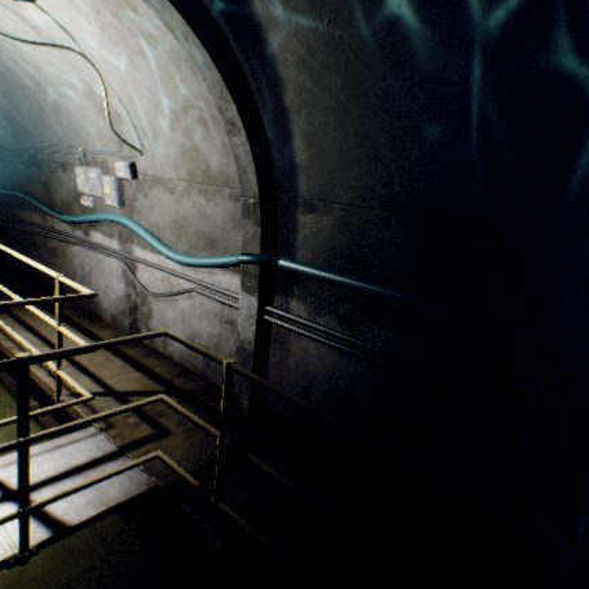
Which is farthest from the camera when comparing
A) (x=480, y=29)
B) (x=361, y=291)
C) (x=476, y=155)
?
(x=361, y=291)

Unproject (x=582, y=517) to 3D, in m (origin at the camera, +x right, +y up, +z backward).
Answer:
(1.79, -1.38, -2.73)

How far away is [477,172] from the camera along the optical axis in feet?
9.00

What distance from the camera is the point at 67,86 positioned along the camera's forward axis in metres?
5.52

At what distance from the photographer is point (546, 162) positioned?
8.02ft

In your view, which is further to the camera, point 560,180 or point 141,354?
point 141,354

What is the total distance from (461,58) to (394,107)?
56cm

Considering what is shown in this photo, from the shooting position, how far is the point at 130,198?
5935 millimetres

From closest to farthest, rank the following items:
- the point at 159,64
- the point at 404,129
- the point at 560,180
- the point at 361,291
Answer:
the point at 560,180
the point at 404,129
the point at 361,291
the point at 159,64

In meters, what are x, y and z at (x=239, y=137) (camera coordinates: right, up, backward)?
(-0.46, 1.35, -3.73)

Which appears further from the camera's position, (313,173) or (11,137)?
(11,137)

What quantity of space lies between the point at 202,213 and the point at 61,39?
7.47 ft

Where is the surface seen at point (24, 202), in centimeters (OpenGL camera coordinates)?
(-472, 163, -791)

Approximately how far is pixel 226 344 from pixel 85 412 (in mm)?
1497

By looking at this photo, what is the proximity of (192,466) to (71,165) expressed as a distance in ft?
17.3

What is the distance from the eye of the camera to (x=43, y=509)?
3.19 m

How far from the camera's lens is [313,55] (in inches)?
116

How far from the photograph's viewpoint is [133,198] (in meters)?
5.89

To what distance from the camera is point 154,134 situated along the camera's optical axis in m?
5.00

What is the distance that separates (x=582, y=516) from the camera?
2.73 m

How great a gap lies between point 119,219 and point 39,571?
3.89 m

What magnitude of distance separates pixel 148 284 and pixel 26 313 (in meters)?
2.28

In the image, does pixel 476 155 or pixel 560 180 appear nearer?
pixel 560 180
